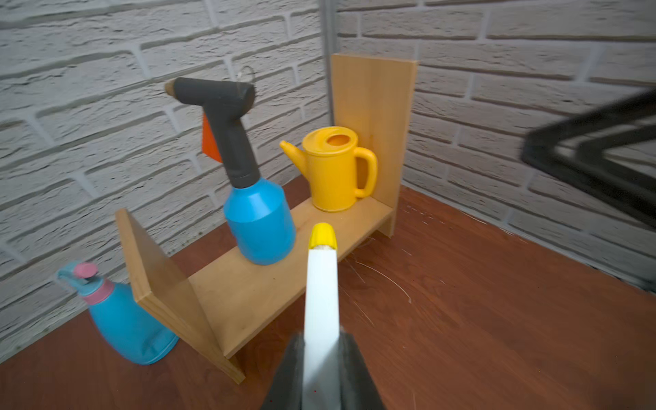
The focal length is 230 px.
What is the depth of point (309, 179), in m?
0.43
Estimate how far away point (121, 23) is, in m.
0.35
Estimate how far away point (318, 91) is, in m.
0.65
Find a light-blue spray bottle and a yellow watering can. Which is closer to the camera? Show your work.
Light-blue spray bottle: pixel (137, 336), depth ≈ 32.0 cm
Yellow watering can: pixel (326, 161), depth ≈ 37.8 cm
Depths: 32.0 < 37.8
Closer to the camera: light-blue spray bottle
